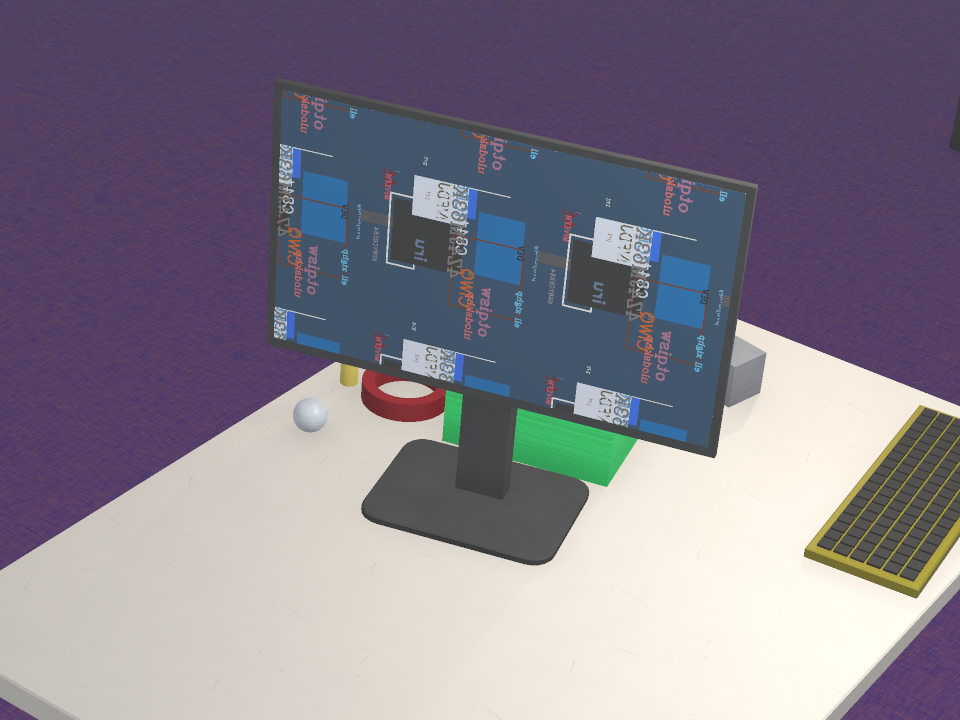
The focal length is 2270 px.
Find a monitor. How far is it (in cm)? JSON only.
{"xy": [502, 297], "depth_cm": 234.8}
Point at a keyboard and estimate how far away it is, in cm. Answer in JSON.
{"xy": [900, 509], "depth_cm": 251.3}
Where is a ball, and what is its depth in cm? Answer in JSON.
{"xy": [310, 414], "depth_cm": 256.2}
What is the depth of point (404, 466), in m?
2.525
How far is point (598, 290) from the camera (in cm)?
230.4
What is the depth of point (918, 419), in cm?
267.9
